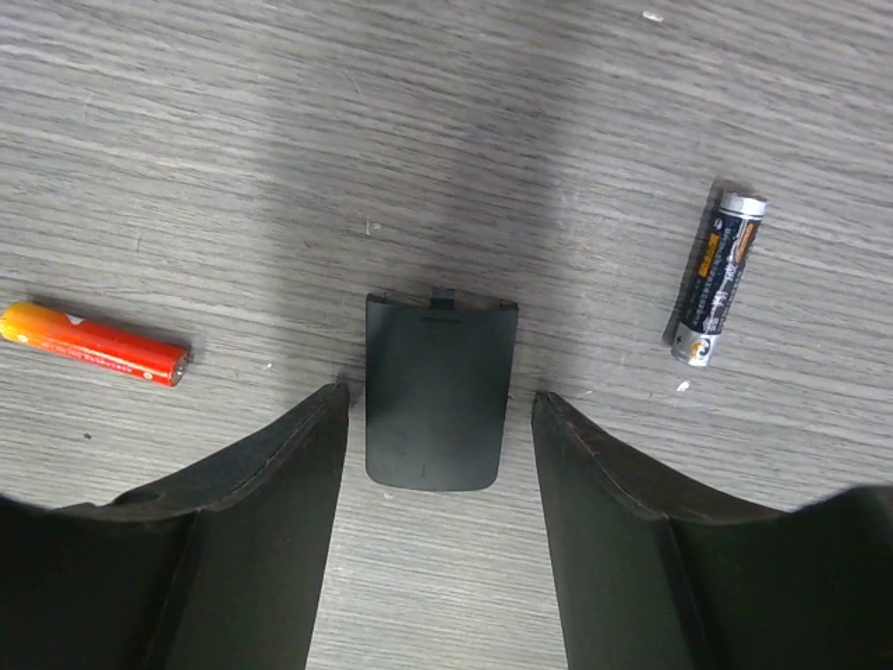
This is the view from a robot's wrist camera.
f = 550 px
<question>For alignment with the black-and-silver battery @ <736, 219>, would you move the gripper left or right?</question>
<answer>right</answer>
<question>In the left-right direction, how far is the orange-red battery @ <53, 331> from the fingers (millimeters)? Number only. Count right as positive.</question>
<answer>-94</answer>
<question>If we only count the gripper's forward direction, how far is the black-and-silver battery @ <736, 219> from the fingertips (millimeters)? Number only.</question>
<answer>16</answer>
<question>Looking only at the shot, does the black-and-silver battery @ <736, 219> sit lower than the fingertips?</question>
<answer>no</answer>
